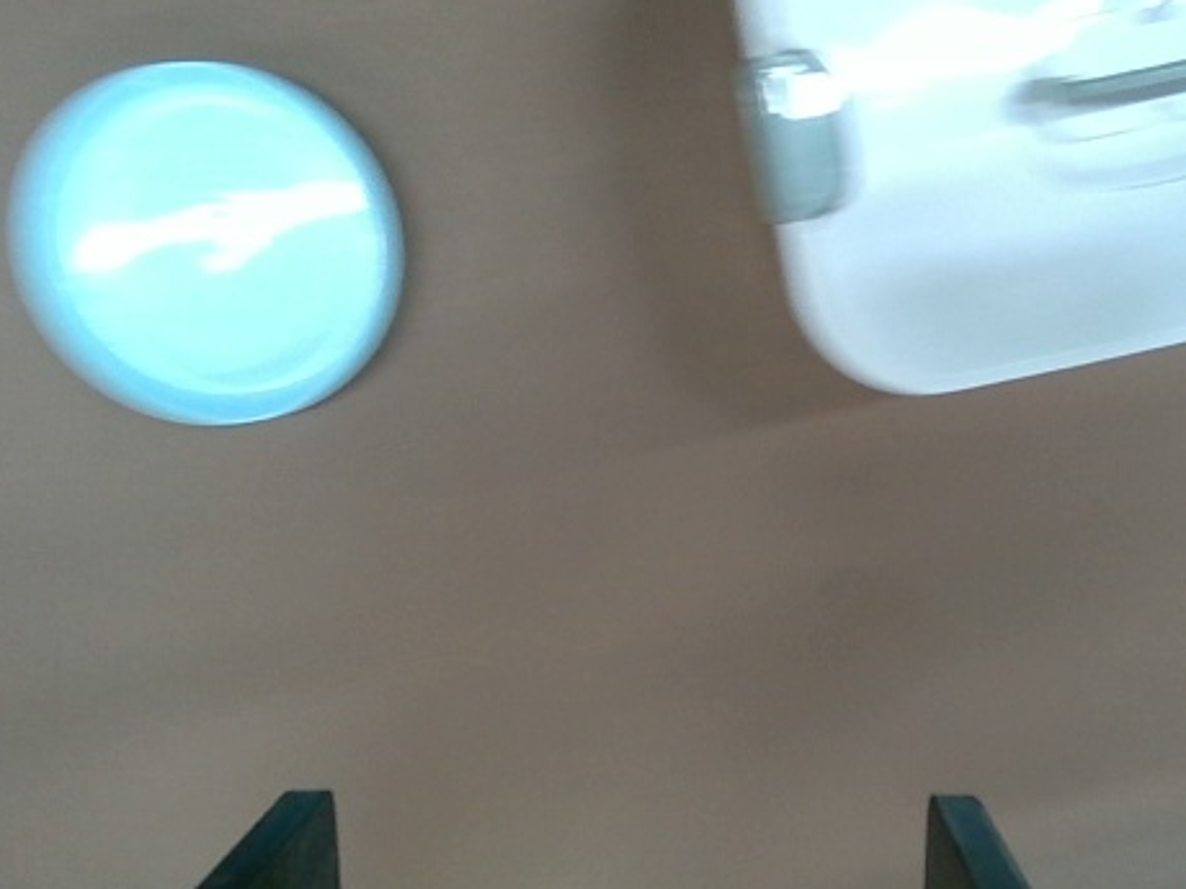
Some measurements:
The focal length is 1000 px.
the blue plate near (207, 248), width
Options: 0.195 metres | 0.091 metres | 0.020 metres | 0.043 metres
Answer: 0.195 metres
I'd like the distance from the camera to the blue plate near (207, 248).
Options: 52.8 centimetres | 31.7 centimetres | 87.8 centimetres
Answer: 52.8 centimetres
